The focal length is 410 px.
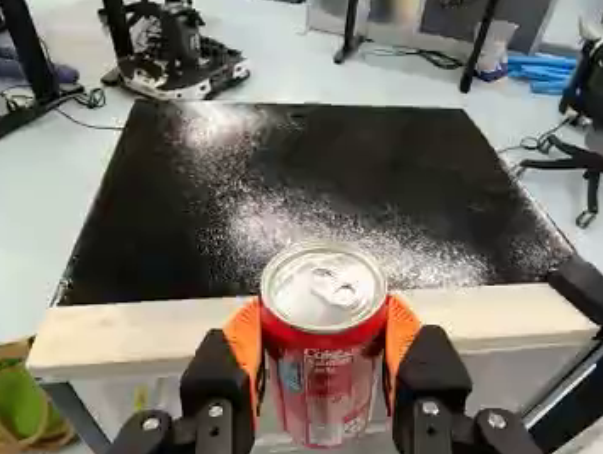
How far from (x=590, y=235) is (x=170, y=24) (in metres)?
2.229

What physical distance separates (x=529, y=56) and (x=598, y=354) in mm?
3199

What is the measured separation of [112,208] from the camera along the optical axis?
15.53 inches

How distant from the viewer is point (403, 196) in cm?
44.1

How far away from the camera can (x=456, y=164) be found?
1.625ft

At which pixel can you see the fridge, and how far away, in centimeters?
(272, 192), 43.1 centimeters

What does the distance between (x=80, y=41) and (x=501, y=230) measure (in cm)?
313.0

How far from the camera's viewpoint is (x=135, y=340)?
0.288m

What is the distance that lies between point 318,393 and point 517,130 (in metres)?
2.561

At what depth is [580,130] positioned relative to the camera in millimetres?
2373

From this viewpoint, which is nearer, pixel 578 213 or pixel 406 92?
pixel 578 213

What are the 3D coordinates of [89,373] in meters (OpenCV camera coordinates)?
(-0.145, 0.101, 0.280)

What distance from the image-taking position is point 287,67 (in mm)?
2737

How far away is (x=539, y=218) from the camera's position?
1.392 feet

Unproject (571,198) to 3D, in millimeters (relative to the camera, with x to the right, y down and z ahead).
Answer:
(1282, -137, 1866)

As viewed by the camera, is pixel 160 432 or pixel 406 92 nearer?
pixel 160 432

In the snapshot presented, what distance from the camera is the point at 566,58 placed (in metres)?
2.877

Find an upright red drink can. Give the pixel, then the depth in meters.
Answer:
(328, 371), 0.181 meters

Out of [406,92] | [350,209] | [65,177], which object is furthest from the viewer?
[406,92]
